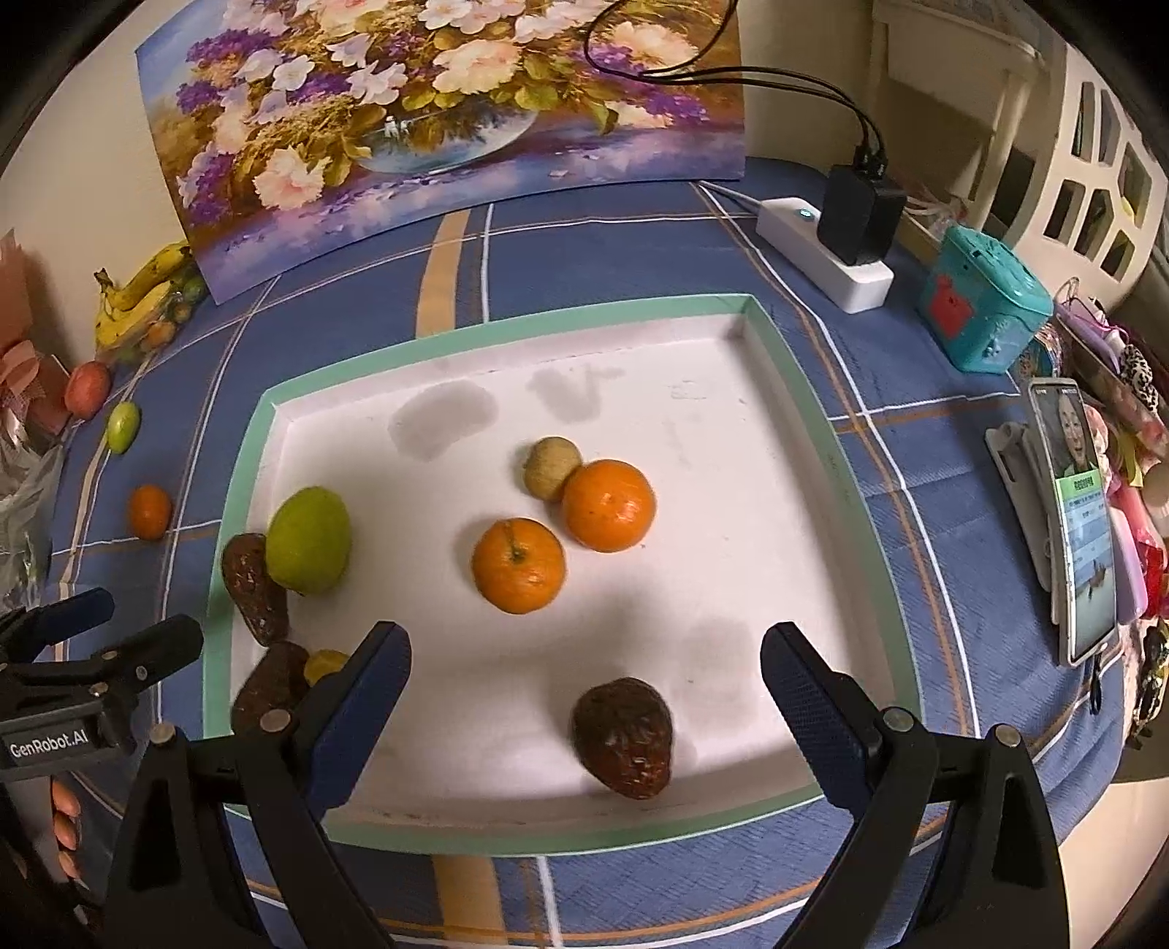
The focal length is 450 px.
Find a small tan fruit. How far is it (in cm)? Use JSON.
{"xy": [550, 466], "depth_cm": 17.7}
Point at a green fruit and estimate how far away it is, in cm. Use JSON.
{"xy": [309, 539], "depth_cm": 15.9}
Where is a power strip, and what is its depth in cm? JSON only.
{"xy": [826, 252], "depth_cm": 23.7}
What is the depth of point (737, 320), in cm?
22.1
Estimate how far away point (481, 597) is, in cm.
17.6
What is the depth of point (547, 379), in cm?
22.7
